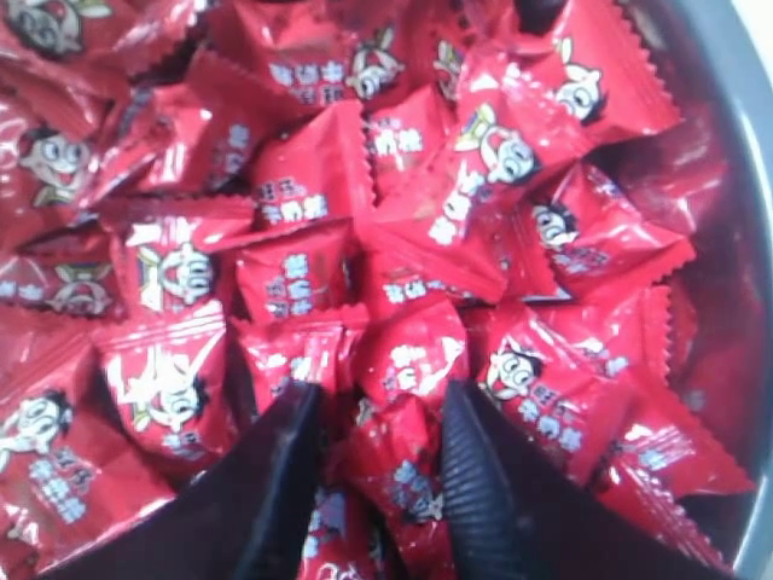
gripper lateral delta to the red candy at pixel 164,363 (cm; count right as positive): -4.3
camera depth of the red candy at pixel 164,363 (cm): 12.0
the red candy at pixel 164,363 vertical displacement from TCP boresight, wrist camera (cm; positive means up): 1.2
